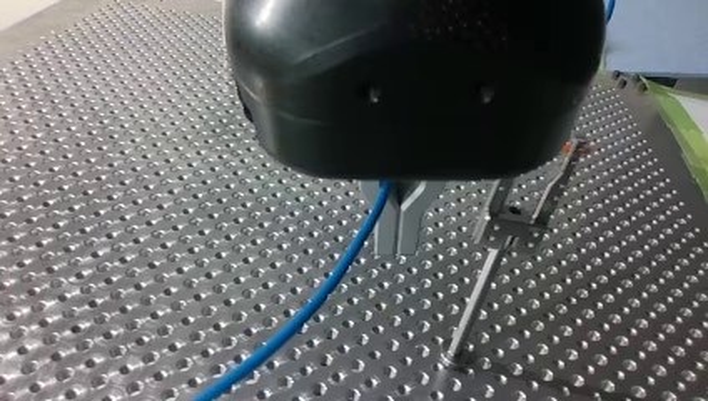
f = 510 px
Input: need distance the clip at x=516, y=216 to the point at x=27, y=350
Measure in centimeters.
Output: 28.3 cm
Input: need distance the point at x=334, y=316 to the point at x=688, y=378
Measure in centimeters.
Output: 24.3 cm
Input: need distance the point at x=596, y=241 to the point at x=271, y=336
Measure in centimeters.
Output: 29.0 cm
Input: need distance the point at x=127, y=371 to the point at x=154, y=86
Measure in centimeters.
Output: 35.1 cm
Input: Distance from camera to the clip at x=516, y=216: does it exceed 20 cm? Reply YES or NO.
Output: YES
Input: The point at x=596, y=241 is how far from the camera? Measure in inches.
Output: 17.2 in
